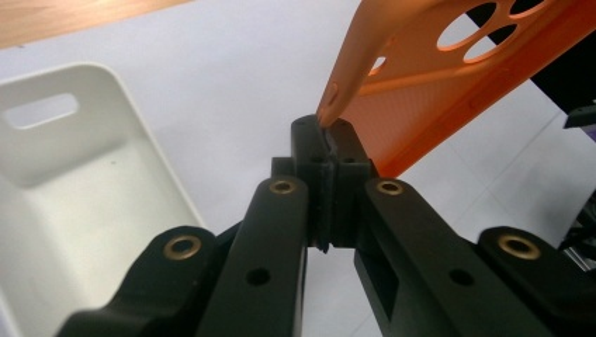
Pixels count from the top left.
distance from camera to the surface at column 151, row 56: 12.4 inches
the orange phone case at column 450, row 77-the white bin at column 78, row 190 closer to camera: The orange phone case
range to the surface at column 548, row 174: 16.7 inches
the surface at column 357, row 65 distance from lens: 3.5 inches
